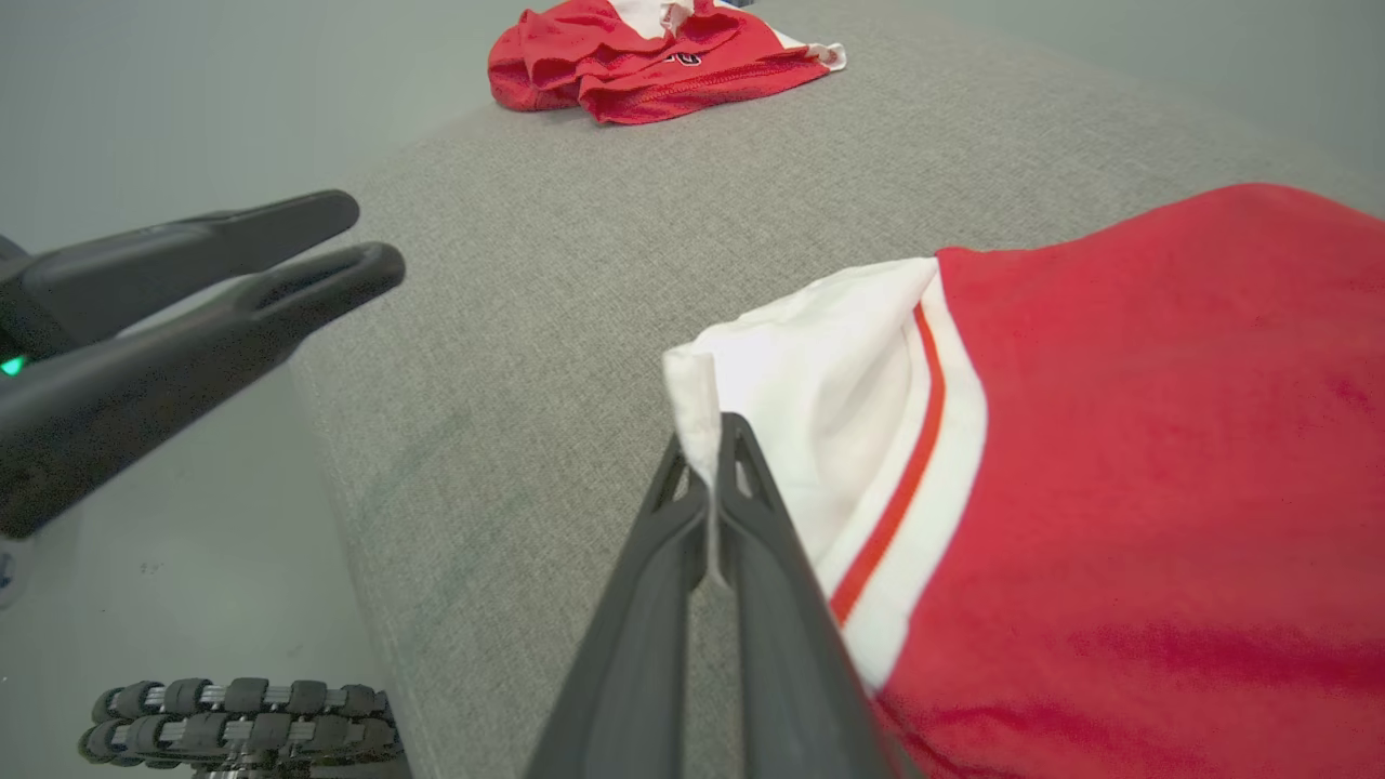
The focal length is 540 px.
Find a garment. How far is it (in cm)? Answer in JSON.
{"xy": [642, 61], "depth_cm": 32.4}
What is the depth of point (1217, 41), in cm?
47.2
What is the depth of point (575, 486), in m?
0.18
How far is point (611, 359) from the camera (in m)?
0.21
